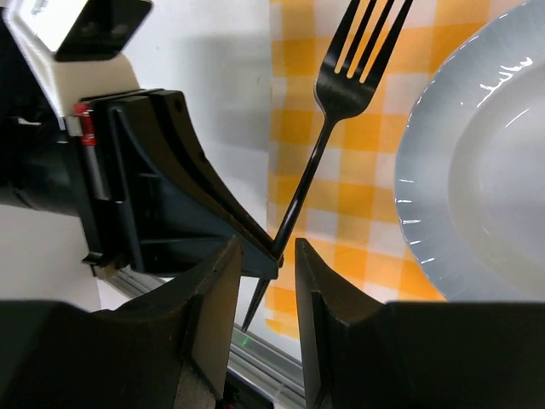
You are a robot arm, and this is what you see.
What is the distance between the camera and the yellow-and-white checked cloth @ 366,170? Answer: Roughly 0.234 m.
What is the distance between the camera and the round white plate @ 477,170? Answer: Roughly 0.189 m.
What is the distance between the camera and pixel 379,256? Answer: Roughly 0.246 m.
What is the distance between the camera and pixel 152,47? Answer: Roughly 0.353 m.
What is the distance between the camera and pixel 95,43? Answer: Roughly 0.155 m.
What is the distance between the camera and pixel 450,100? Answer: Roughly 0.173 m.
